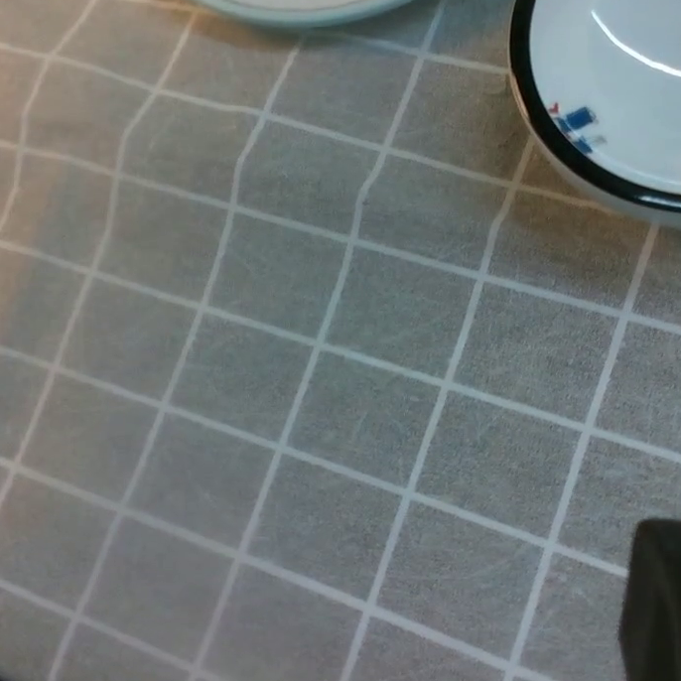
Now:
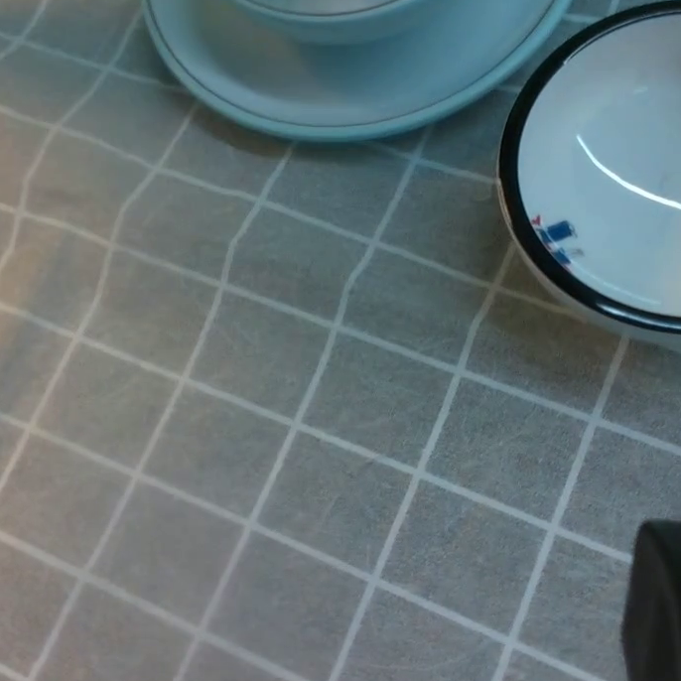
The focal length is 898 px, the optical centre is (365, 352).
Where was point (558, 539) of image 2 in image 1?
[593, 440]
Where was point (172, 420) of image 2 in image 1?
[194, 349]
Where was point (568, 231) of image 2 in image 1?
[588, 118]
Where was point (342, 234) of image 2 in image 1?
[352, 144]
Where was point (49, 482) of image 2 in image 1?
[78, 420]
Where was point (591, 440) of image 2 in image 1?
[623, 336]
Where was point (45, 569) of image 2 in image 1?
[82, 505]
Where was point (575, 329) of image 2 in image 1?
[600, 222]
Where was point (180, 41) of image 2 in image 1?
out of view
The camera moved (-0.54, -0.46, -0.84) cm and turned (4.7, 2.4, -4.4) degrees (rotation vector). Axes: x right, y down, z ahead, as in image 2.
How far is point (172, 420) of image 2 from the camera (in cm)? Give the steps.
In image 1: (194, 349)
Lens distortion: small
With the camera's turn undone = (194, 349) rotated by (-4.7, -2.4, 4.4) degrees = (152, 408)
Parallax in x = 152 - 172 = -20 px
Pixels from centre = 152 - 365 = -213 px
Depth = (focal length · move right - pixels from centre · move ahead) / parallax = (898 · (-0.54) - (-213) · (-0.84)) / (-20) = (-484.92 - 178.92) / (-20) = -663.84 / (-20) = 33.2 cm
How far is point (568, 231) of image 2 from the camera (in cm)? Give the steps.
In image 1: (588, 118)
Lens distortion: small
With the camera's turn undone = (588, 118) rotated by (-4.7, -2.4, 4.4) degrees = (559, 213)
Parallax in y = 213 - 231 = -18 px
Pixels from centre = 213 - 352 = -139 px
Depth = (focal length · move down - pixels from centre · move ahead) / parallax = (898 · (-0.46) - (-139) · (-0.84)) / (-18) = (-413.08 - 116.76) / (-18) = -529.84 / (-18) = 29.4 cm
